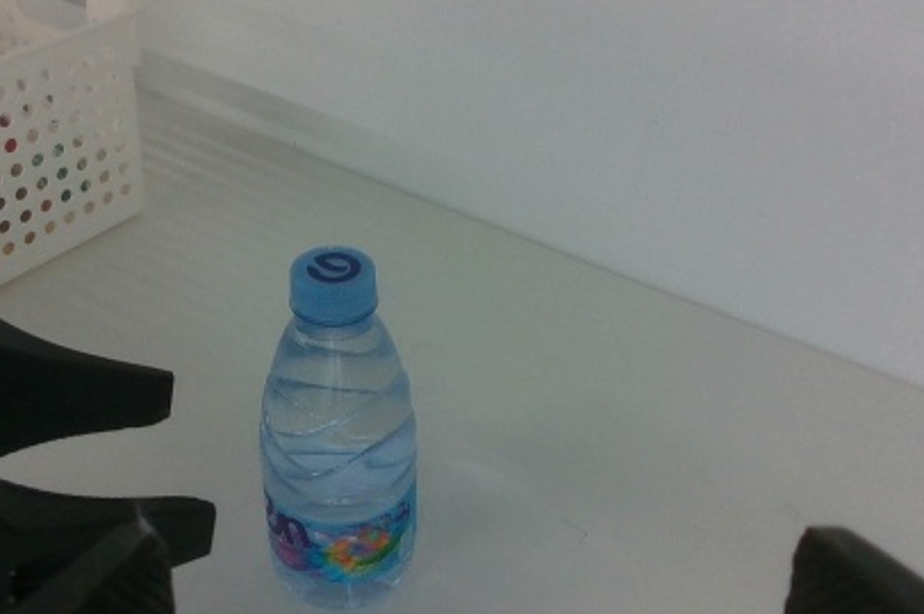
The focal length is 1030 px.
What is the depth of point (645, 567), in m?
0.474
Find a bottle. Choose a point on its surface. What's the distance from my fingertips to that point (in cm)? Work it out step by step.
Where the fingertips would meet: pixel (486, 596), depth ≈ 11.9 cm
Bottle: pixel (335, 433), depth ≈ 38.5 cm
Forward = object depth - fingertip depth = 38.5 - 11.9 = 26.6 cm
Right of the fingertips ≈ -4.2 cm
Down from the fingertips ≈ 1.0 cm
Distance = sqrt(forward^2 + right^2 + down^2) = sqrt(26.6^2 + (-4.2)^2 + 1.0^2) = 26.9 cm
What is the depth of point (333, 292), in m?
0.359
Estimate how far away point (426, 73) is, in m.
0.688
